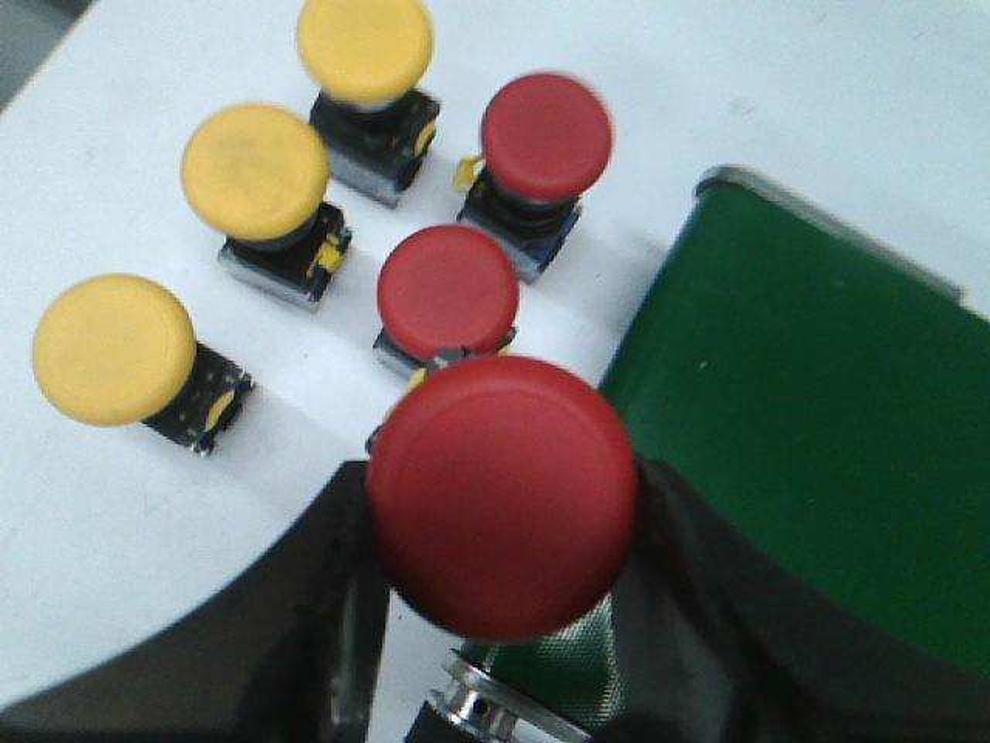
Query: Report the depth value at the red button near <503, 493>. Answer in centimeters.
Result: 10.7 centimeters
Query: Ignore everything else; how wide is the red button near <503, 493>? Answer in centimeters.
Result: 3.9 centimeters
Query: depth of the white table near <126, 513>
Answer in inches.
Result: 9.9 inches
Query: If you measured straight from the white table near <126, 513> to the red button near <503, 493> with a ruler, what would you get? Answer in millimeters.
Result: 194 millimeters
